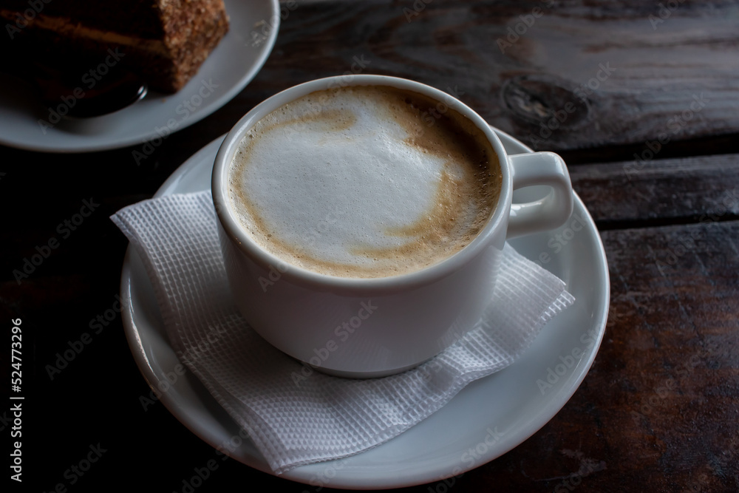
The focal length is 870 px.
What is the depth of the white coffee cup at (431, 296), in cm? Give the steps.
Edge pixels: (213, 201), (574, 201)
Physical size ≈ 11.6 cm
Size in the image = 574 - 213 = 361 px
Distance from the camera = focal length · physical size / size in the image = 870 · 11.6 / 361 = 28.0 cm
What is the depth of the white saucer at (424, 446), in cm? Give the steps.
Edge pixels: (120, 311), (609, 311)
Physical size ≈ 16.3 cm
Size in the image = 609 - 120 = 489 px
Distance from the camera = focal length · physical size / size in the image = 870 · 16.3 / 489 = 29.0 cm
